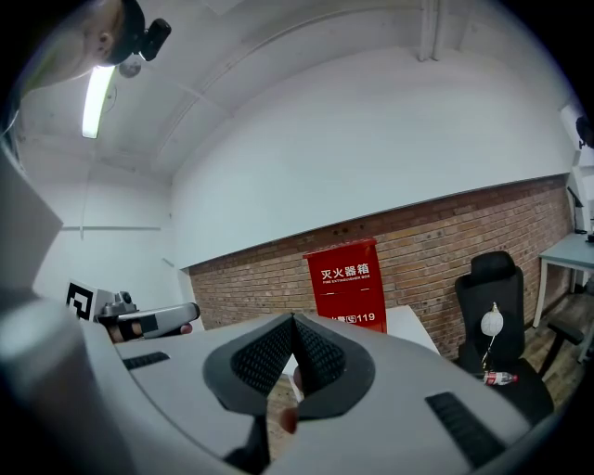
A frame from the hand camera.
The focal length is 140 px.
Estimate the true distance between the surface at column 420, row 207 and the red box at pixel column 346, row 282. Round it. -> 76 cm
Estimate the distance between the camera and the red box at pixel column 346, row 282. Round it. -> 61 cm
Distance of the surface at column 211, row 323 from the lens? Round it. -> 174 cm
